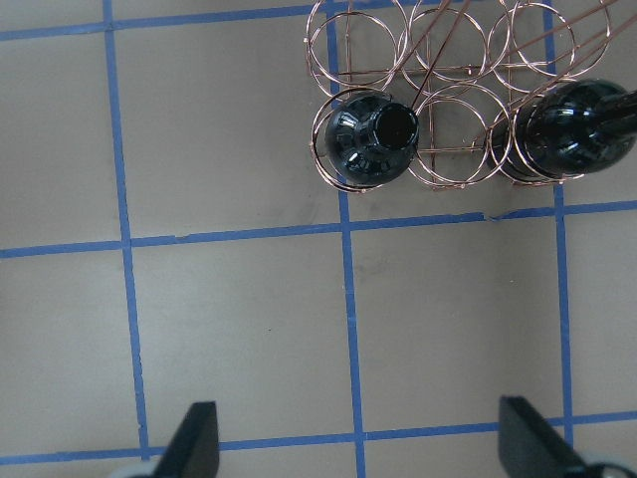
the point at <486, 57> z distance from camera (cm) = 47.1
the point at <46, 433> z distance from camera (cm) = 52.9
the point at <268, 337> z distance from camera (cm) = 52.2
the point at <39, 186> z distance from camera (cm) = 51.4
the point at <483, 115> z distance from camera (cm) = 50.7
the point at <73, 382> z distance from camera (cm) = 52.6
